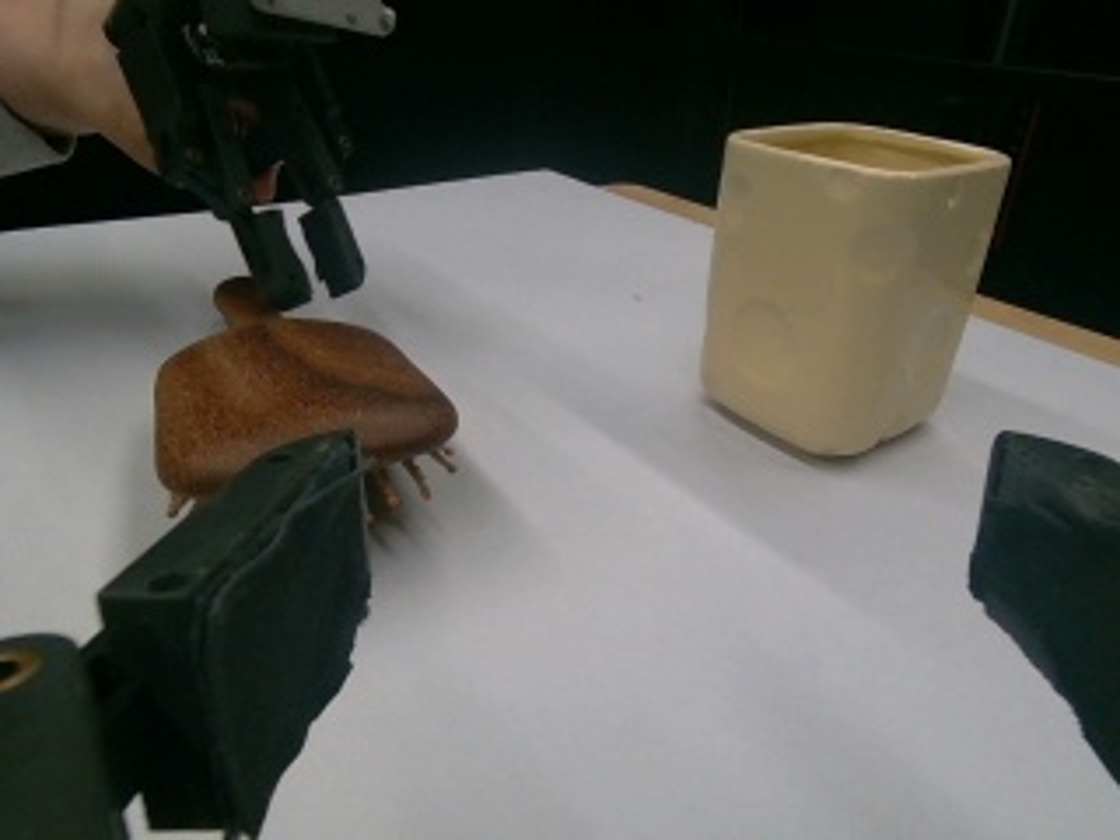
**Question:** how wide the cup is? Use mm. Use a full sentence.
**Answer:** Edge to edge, the cup spans 96 mm.

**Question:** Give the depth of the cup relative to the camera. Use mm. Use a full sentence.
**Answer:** In camera coordinates, the cup has a depth of 239 mm.

